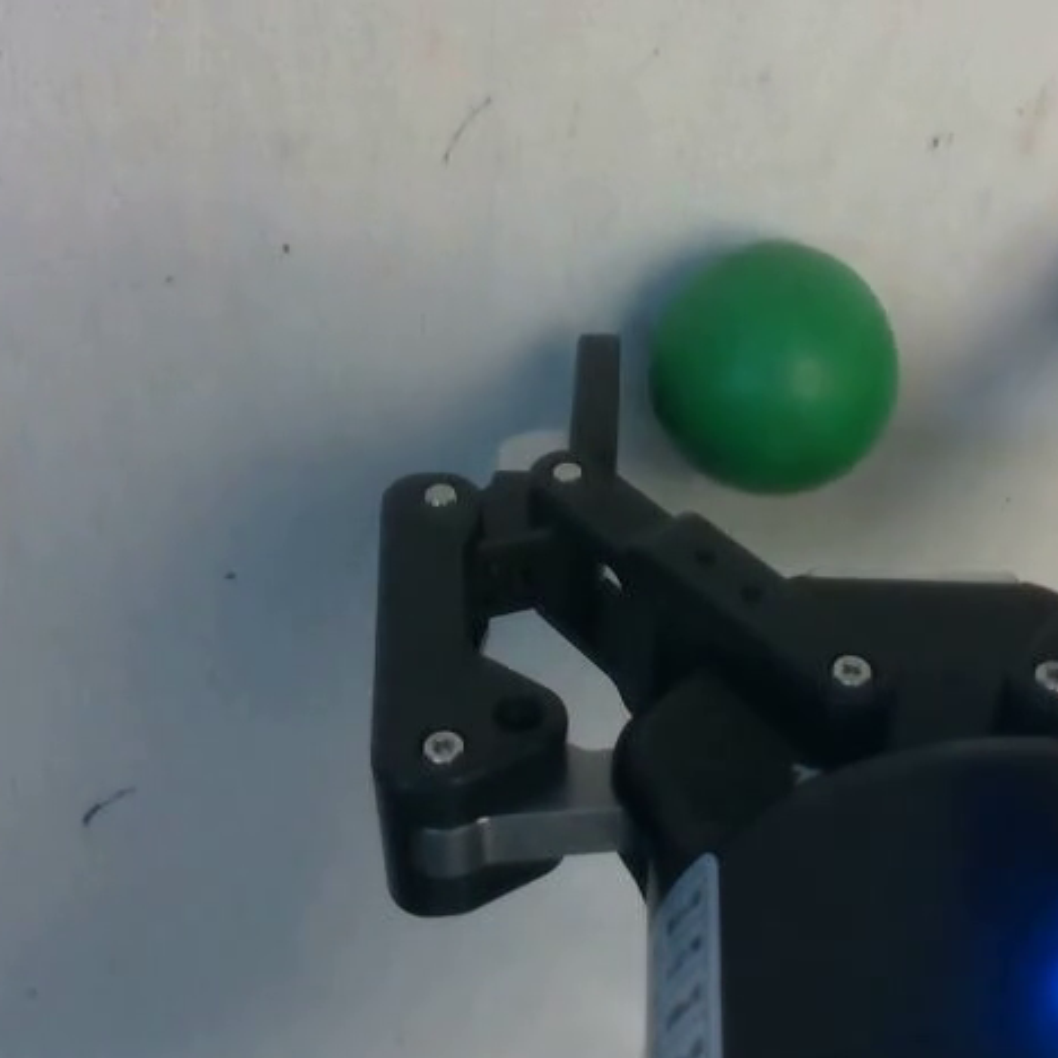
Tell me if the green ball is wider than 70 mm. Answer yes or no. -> No
